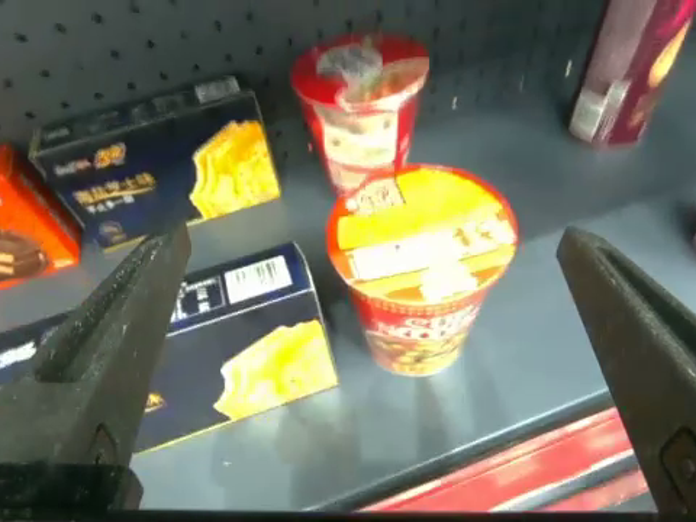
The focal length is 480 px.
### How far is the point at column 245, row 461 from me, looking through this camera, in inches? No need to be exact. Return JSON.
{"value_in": 11}

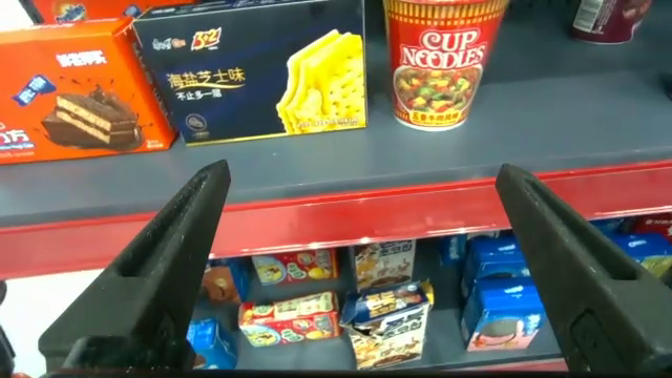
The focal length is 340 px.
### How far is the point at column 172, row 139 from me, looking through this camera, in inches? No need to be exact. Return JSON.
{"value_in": 12}

